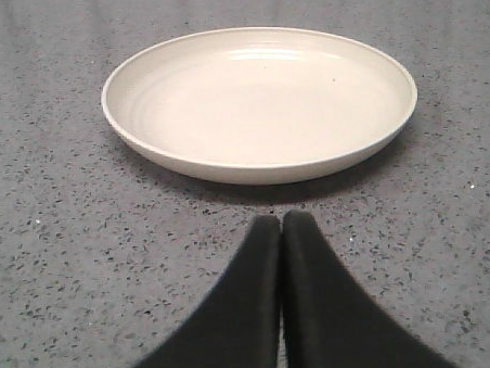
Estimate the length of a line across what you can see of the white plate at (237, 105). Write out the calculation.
Actual span ≈ 18.2 cm
Edge pixels: (102, 105), (414, 105)
Span in the image = 414 − 102 = 312 px
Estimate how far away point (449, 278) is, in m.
0.237
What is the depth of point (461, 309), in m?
0.222
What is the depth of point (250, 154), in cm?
31.2
